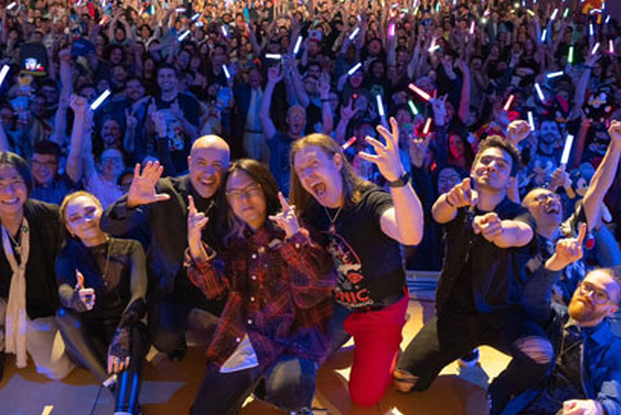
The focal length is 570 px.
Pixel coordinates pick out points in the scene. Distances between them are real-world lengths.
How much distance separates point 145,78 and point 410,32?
4.53 m

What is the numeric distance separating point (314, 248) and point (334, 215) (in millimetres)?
200

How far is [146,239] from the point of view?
3088 millimetres

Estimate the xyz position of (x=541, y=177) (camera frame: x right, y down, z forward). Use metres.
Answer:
(1.59, -0.22, 4.03)

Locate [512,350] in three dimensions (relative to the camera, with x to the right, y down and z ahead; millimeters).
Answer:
(885, 627, 2602)

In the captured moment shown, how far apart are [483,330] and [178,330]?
4.89 ft

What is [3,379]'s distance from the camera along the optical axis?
9.65ft

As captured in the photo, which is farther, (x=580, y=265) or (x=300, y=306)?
(x=580, y=265)

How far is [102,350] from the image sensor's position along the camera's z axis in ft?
9.18

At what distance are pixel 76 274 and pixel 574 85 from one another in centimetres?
510

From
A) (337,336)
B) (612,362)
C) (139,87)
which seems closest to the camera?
(612,362)

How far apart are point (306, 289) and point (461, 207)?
2.76 feet

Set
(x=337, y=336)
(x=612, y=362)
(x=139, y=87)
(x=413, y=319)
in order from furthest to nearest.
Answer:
(x=139, y=87), (x=413, y=319), (x=337, y=336), (x=612, y=362)

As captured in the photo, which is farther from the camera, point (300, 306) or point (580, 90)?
point (580, 90)

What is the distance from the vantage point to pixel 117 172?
3.80 m

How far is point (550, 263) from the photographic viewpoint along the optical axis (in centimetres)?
254

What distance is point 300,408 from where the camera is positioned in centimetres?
260

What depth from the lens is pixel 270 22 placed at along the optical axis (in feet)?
31.4

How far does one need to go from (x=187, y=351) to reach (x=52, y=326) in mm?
755

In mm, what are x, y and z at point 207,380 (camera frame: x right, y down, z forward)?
(-471, 781, 2607)

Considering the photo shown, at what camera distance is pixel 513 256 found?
2648 millimetres

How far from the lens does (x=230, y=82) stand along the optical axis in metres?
5.52

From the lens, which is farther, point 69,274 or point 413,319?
point 413,319
